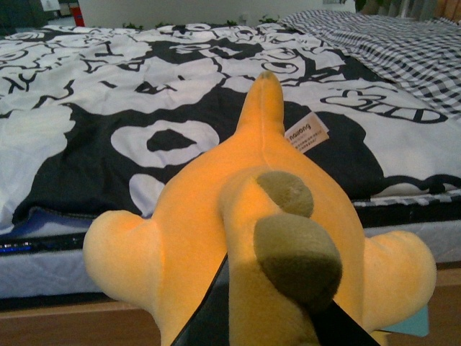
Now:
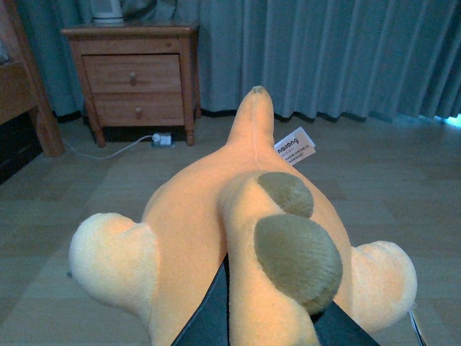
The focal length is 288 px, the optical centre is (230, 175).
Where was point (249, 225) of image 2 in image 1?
moved
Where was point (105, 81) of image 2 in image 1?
hidden
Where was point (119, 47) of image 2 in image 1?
hidden
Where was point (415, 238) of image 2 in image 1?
hidden
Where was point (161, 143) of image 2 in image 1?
hidden
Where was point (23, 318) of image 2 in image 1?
out of view
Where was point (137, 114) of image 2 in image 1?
hidden
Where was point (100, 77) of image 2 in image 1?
hidden
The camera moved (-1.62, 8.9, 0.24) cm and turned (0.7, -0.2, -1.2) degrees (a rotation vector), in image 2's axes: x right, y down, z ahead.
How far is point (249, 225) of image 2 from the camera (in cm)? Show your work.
Same point in image 1: it moved, so can't triangulate
Depth by eye ≈ 6.8 cm
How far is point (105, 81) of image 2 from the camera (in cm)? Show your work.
Same point in image 1: hidden, so can't triangulate
Depth by eye ≈ 115.9 cm
